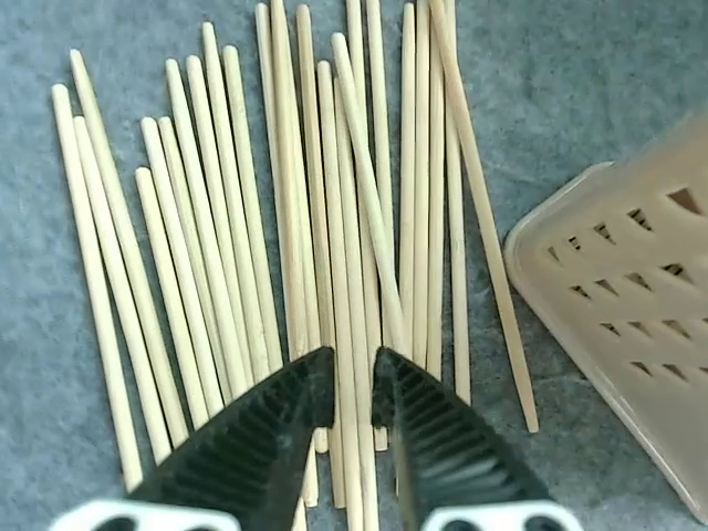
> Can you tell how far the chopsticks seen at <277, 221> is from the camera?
About 18.9 cm
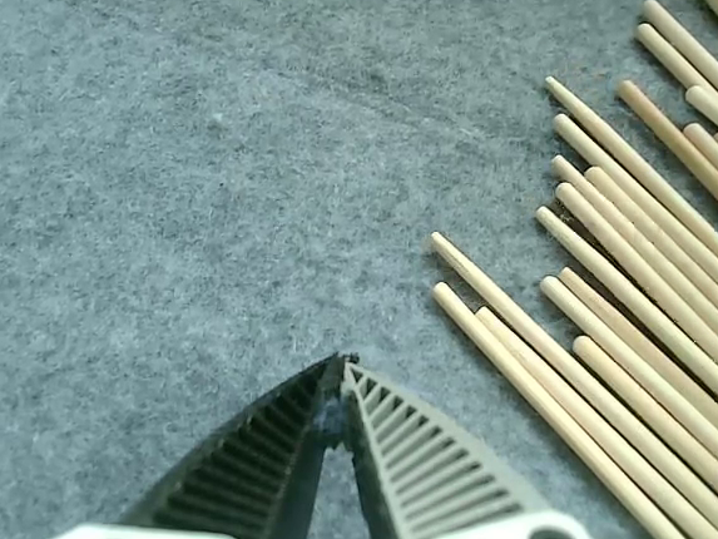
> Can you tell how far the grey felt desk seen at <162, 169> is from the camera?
About 19.9 cm
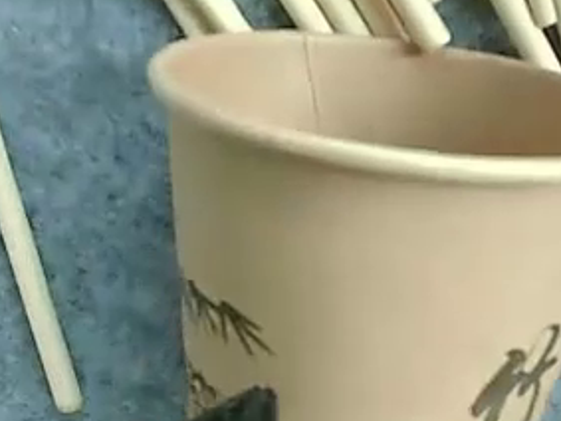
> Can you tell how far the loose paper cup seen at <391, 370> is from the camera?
About 12.0 cm
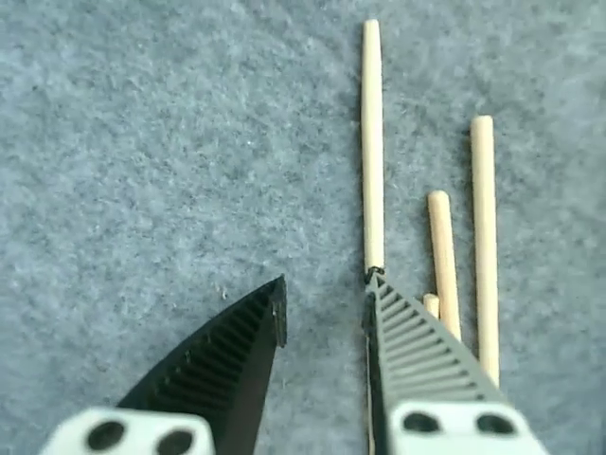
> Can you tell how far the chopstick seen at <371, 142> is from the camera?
About 11.8 cm
